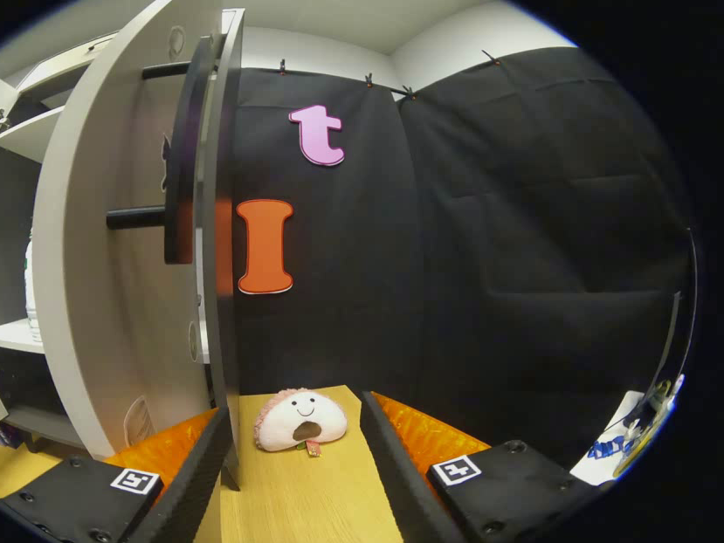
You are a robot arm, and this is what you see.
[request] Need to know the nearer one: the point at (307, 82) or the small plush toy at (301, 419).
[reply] small plush toy at (301, 419)
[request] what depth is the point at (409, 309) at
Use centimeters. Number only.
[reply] 92.8
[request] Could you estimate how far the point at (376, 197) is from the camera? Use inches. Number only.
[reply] 34.9
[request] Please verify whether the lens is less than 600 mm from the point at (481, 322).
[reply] Nope.
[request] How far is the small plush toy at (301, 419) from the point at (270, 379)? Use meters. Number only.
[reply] 0.291
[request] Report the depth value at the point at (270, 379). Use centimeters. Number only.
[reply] 71.7
